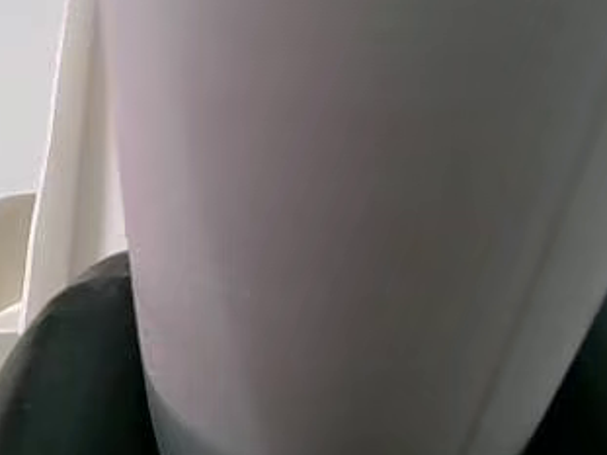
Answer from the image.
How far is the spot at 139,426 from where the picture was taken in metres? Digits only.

0.064

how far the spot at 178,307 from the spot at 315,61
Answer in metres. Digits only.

0.019

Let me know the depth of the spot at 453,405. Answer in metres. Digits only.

0.056

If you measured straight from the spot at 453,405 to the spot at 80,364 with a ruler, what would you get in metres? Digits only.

0.029

